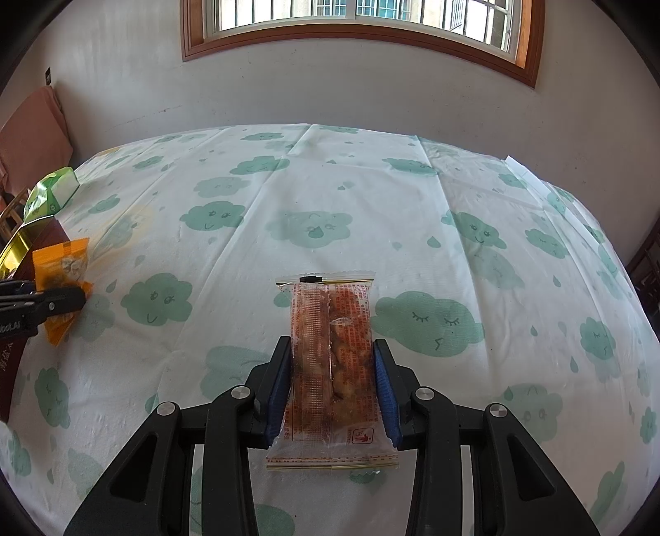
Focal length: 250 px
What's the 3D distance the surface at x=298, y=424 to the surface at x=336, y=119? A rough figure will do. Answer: 107 centimetres
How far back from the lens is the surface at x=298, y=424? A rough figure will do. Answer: 9 centimetres
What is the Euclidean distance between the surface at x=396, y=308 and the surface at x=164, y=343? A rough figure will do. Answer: 14 centimetres
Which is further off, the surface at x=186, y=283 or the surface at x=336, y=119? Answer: the surface at x=336, y=119
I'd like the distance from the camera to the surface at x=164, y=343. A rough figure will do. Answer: 12 centimetres
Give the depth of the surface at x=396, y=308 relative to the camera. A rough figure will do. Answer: 15 centimetres
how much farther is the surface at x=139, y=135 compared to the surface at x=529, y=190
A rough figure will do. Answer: 74 centimetres
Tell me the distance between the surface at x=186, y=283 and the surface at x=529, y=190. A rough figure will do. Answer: 44 centimetres
